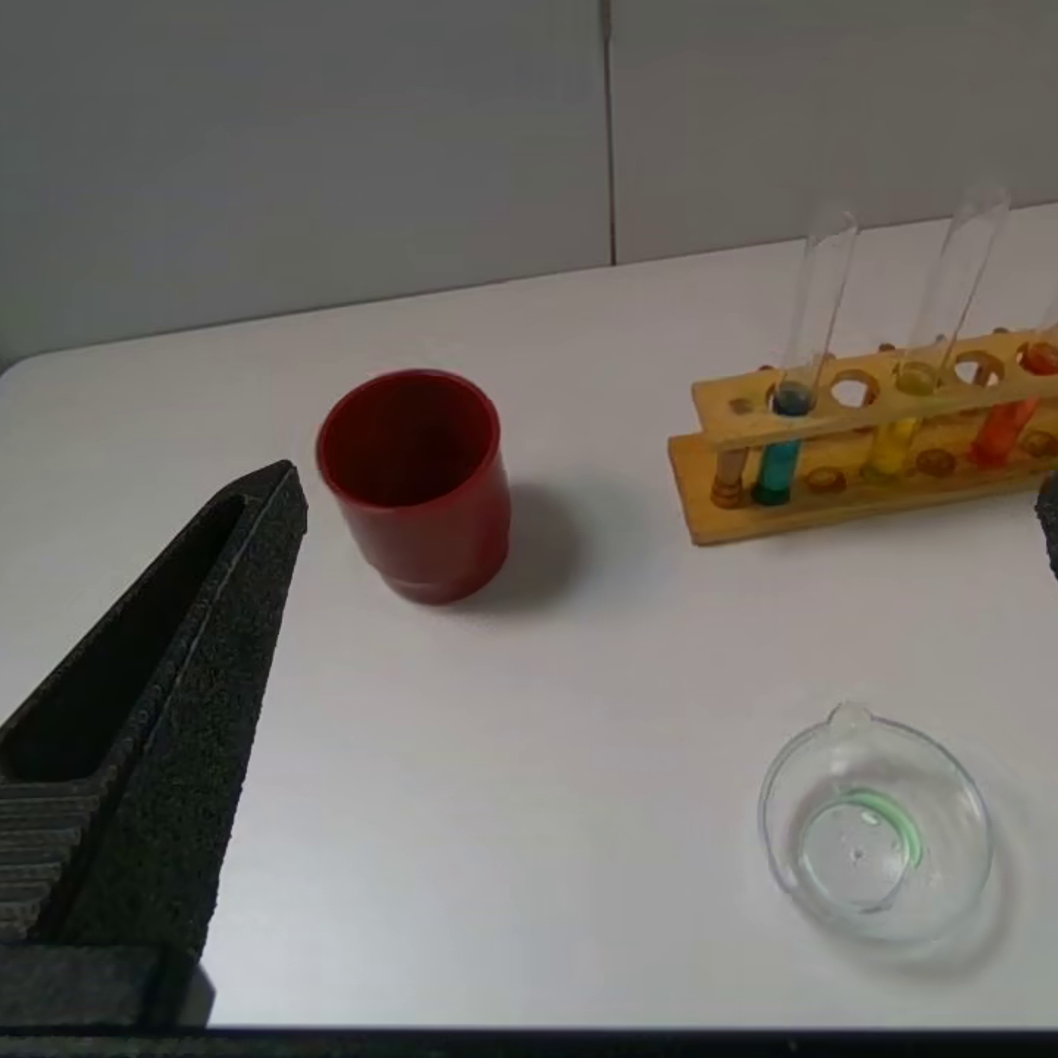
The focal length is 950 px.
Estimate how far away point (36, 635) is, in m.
0.46
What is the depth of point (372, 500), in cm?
47.0
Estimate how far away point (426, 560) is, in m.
0.43
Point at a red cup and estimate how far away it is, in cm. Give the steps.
Pixel: (410, 468)
Opposite edges: (398, 372), (431, 602)
Apparent size = √((431 - 398)² + (602 - 372)²) = 232 px
True size ≈ 10.9 cm
Depth = focal length × true size / apparent size = 950 × 10.9 / 232 = 44.6 cm
